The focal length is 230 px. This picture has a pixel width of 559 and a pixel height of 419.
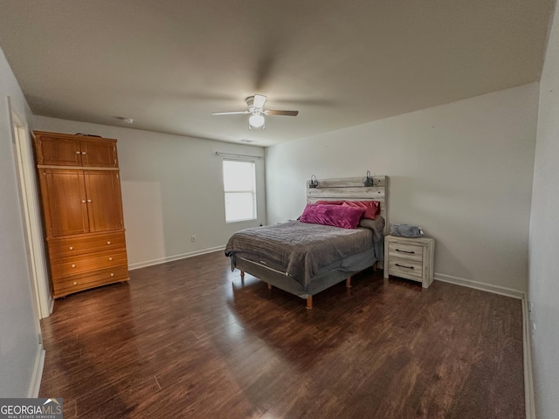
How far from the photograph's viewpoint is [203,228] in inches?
196

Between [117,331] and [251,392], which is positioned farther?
[117,331]

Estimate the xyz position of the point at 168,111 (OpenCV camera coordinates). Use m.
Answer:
(-1.53, -1.35, 3.13)

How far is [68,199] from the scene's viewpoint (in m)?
2.98

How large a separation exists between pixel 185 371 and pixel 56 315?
6.43 ft

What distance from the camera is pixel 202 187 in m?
4.92

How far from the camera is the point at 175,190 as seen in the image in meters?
4.55

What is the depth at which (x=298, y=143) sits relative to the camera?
5.11 meters

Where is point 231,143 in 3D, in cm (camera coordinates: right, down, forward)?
(-112, -155, 534)

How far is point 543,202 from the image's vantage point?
59.8 inches

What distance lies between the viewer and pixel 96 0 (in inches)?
50.7

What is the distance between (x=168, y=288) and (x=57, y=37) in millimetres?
2823

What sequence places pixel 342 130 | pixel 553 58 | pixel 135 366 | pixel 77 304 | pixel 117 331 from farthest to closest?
pixel 342 130 > pixel 77 304 > pixel 117 331 > pixel 135 366 > pixel 553 58

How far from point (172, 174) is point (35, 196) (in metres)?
2.07

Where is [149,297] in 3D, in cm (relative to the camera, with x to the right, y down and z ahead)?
(-168, 114, 295)

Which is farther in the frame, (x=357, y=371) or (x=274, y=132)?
(x=274, y=132)

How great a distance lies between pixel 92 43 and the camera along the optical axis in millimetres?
1667

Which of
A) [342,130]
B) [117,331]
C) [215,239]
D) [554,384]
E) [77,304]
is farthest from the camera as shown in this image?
[215,239]

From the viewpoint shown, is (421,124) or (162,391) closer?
(162,391)

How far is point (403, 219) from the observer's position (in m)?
3.61

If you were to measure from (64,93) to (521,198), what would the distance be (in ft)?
17.3

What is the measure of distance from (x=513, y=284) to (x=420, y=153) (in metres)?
1.96

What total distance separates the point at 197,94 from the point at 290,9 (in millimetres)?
1562
